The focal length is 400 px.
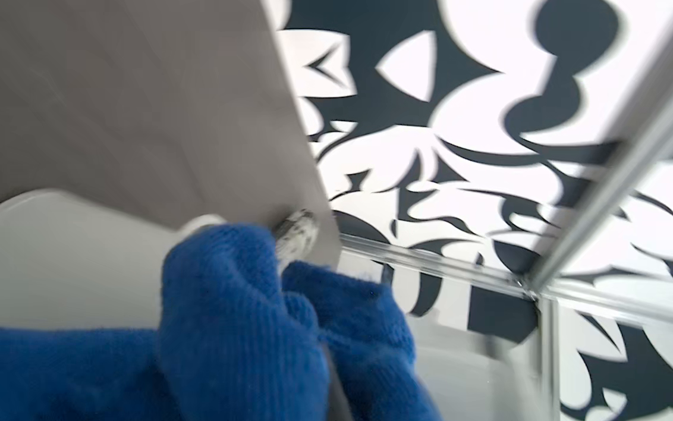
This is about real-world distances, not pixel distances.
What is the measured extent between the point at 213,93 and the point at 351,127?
0.325 m

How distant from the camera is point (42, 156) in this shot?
0.610 ft

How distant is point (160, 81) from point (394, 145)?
0.445 m

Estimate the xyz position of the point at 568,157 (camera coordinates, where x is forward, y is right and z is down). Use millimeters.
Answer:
(591, 301, -72)

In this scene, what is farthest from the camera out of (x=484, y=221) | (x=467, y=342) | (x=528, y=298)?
(x=528, y=298)

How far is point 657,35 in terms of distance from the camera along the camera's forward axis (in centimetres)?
40.2

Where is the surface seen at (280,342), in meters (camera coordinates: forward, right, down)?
(0.073, -0.010, 0.021)

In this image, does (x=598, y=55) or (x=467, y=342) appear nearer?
(x=467, y=342)

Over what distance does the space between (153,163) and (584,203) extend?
610 millimetres

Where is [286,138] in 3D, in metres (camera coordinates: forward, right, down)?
(0.534, -0.070, -0.093)

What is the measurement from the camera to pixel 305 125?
2.134 ft

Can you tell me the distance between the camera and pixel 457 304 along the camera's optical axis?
1007 millimetres

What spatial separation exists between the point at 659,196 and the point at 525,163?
16.9 centimetres

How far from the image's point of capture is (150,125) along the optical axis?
262 mm

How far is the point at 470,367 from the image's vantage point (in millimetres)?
138

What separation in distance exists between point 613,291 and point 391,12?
77.9cm

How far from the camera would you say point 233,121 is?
1.255 ft

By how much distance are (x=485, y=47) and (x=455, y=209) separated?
0.386 meters

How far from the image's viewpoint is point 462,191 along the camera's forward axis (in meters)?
0.736

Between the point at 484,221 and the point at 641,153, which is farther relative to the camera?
the point at 484,221

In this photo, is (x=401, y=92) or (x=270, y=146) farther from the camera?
(x=401, y=92)

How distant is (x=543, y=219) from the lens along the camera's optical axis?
75.4 centimetres

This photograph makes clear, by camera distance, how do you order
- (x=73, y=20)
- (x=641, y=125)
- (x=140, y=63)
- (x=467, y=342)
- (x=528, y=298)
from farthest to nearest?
(x=528, y=298) → (x=641, y=125) → (x=140, y=63) → (x=73, y=20) → (x=467, y=342)
